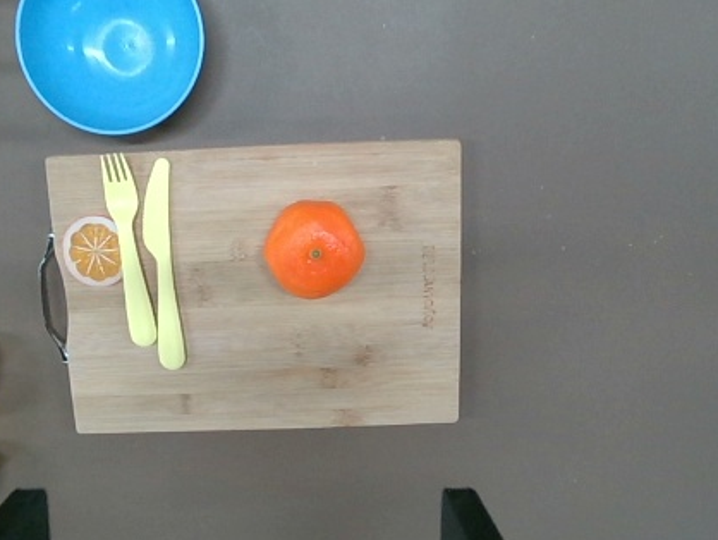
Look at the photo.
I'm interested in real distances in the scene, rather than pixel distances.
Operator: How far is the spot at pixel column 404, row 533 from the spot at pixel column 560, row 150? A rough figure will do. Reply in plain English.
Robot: Somewhere around 361 mm.
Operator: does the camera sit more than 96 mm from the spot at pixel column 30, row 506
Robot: yes
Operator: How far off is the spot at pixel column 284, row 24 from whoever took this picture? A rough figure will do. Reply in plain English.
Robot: That's 511 mm.
